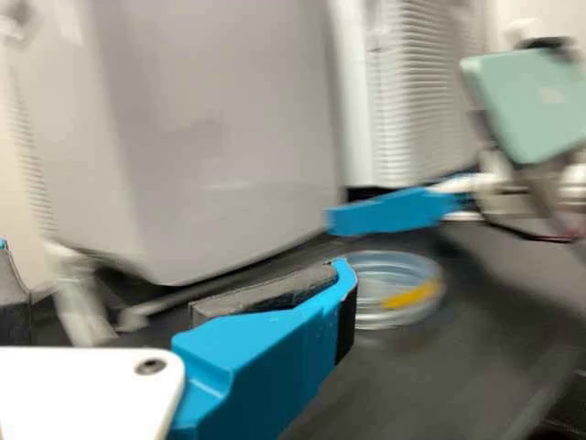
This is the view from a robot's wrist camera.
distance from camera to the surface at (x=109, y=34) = 34.0 cm
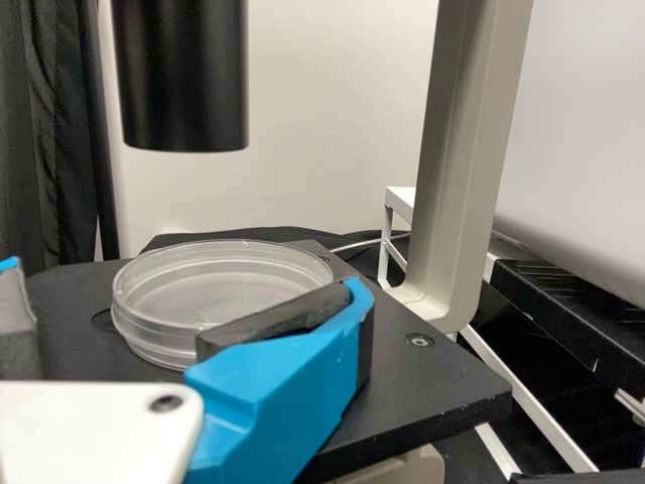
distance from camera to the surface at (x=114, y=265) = 23.8 cm
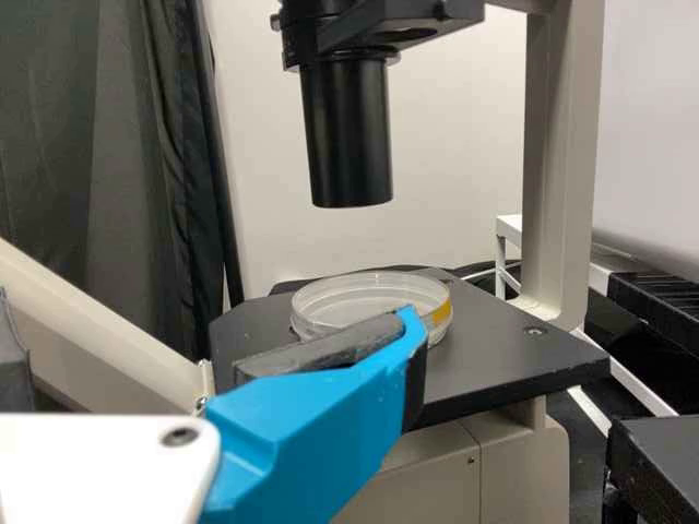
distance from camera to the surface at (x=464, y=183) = 92.1 cm
